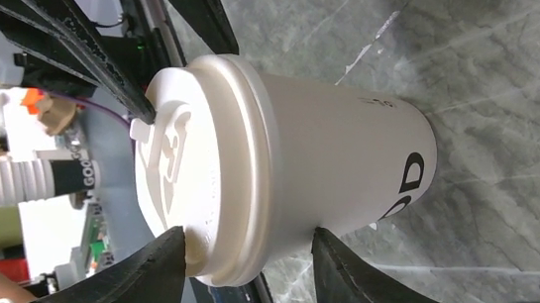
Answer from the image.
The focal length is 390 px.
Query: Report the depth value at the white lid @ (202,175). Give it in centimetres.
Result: 13.1 cm.
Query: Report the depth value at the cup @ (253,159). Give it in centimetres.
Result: 12.0 cm.
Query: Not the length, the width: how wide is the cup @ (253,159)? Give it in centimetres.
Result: 6.7 cm.
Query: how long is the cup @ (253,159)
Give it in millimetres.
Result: 122 mm.
